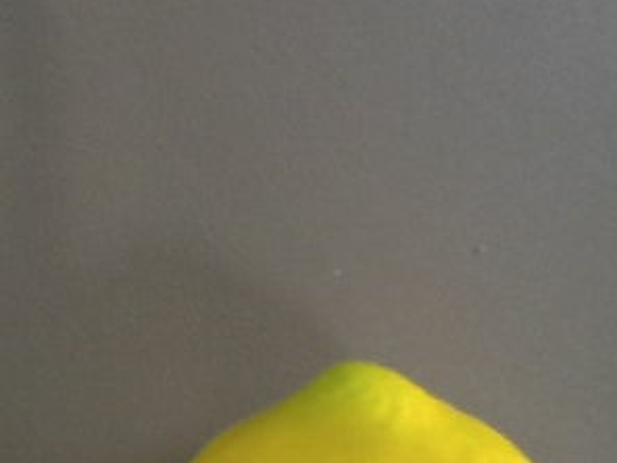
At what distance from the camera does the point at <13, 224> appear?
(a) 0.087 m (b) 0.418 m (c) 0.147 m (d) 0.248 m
c

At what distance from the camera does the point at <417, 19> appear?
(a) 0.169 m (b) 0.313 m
a

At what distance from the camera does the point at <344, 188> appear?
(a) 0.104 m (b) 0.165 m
b

